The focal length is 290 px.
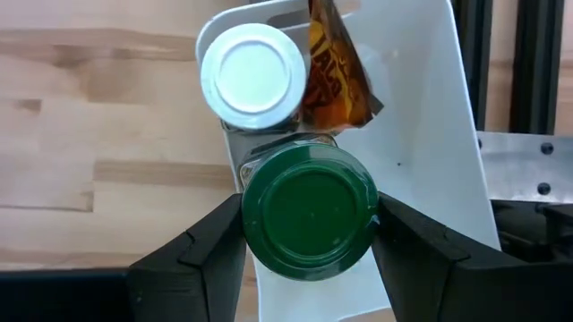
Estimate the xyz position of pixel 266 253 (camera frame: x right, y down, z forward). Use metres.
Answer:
(-0.006, 0.029, 0.090)

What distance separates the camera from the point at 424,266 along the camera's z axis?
7.4 cm

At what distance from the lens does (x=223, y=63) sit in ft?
0.394

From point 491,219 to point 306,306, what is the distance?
133mm

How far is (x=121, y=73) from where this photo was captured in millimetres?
229

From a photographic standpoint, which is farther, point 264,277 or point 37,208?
point 37,208

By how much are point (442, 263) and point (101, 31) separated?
0.273m

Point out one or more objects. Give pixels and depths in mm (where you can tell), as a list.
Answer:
- round green-lidded jar (310, 213): 90 mm
- smooth white-capped jar (253, 73): 121 mm
- white tray (430, 134)
- crinkled orange packet (333, 76)

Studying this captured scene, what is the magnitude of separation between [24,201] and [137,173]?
0.092 meters

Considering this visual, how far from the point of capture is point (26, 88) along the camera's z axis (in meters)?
0.228

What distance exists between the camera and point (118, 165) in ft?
0.759

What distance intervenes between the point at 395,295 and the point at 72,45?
0.278 meters

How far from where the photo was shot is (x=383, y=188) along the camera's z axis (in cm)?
23.4

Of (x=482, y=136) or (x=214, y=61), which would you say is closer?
(x=214, y=61)

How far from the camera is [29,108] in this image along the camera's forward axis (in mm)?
228

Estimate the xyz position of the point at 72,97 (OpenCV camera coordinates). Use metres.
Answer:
(-0.168, -0.049, 0.229)

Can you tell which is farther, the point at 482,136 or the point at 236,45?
the point at 482,136

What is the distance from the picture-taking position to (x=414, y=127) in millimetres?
226
